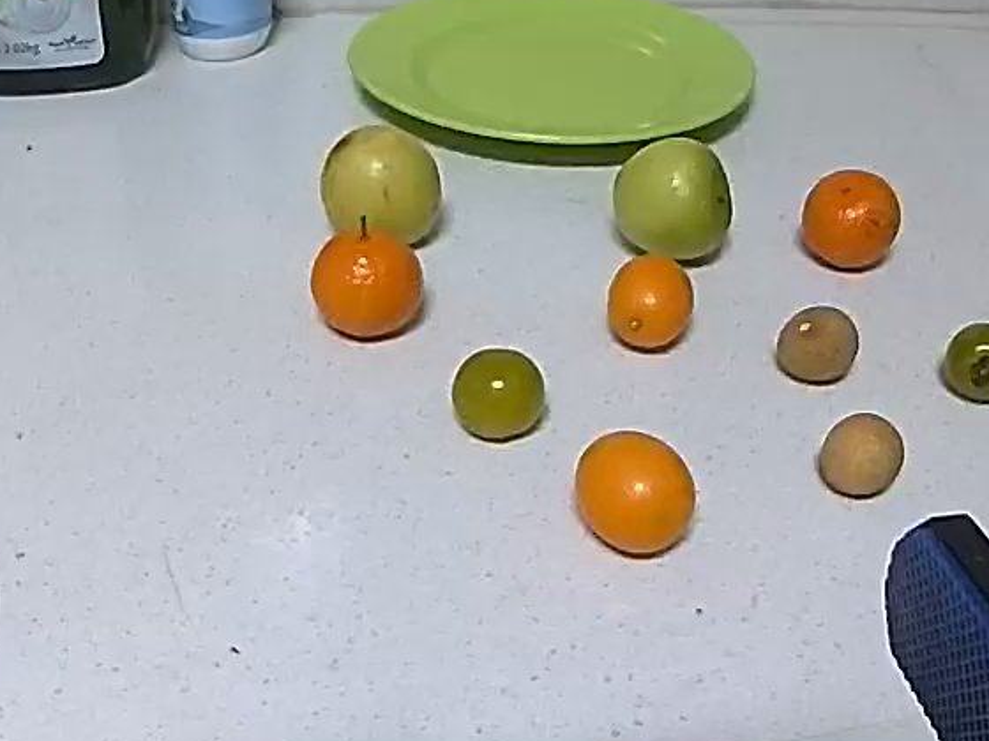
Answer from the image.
- To grasp the scattered small round fruits near [634, 493], what opening width is needed in centimeters? A rough figure will do.
- 4 cm.
- Range to the round green plate near [551, 82] in centimeters? A rough figure will do.
- 59 cm.
- How far do you reckon the scattered small round fruits near [634, 493] is from the white speckled stone counter near [96, 427] in centimeters? A rough figure will do.
- 18 cm.
- Which is nearer in depth, the scattered small round fruits near [634, 493] or the white speckled stone counter near [96, 427]?
- The scattered small round fruits.
